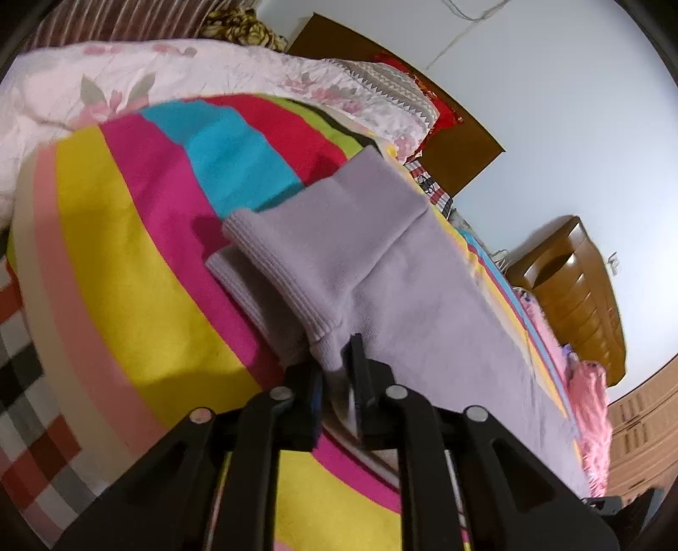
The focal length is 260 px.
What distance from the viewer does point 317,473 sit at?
9.9 cm

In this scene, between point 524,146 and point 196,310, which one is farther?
point 524,146

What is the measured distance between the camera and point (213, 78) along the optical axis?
0.33m

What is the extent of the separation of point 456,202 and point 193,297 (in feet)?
5.30

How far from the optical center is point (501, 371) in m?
0.20

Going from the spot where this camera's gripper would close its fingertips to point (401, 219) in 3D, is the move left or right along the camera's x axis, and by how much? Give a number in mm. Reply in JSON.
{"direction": "right", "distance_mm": 42}

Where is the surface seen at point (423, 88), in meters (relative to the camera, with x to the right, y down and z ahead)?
(0.443, -0.984, 1.039)

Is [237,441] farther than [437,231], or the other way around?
[437,231]

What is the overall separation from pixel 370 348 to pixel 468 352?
10.3 centimetres

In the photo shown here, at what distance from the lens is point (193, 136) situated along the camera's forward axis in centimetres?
15.2

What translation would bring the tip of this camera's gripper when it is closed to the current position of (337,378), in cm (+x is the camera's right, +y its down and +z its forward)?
(0.0, 0.9, -2.1)

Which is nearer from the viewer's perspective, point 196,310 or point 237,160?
point 196,310

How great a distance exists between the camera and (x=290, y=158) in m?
0.19

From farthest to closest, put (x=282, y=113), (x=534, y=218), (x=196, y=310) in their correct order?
1. (x=534, y=218)
2. (x=282, y=113)
3. (x=196, y=310)

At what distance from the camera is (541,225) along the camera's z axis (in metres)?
1.24

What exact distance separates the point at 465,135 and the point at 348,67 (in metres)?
0.74

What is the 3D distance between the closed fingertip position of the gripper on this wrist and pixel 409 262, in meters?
0.08

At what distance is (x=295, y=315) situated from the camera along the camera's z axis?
0.368 feet

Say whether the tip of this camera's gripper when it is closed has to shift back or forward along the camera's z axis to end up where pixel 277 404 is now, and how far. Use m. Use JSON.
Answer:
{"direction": "back", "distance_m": 0.056}

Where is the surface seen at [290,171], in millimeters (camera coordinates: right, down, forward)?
(-34, -79, 181)

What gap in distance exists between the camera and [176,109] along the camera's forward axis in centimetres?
17.1

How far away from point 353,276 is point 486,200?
1.57 m

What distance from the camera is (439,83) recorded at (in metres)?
1.10

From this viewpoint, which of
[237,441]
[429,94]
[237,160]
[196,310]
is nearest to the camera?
[237,441]

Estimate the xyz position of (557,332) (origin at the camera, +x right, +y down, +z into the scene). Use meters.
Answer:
(1.509, 0.372, 1.294)

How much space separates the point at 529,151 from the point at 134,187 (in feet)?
5.58

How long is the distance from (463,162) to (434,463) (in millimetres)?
1587
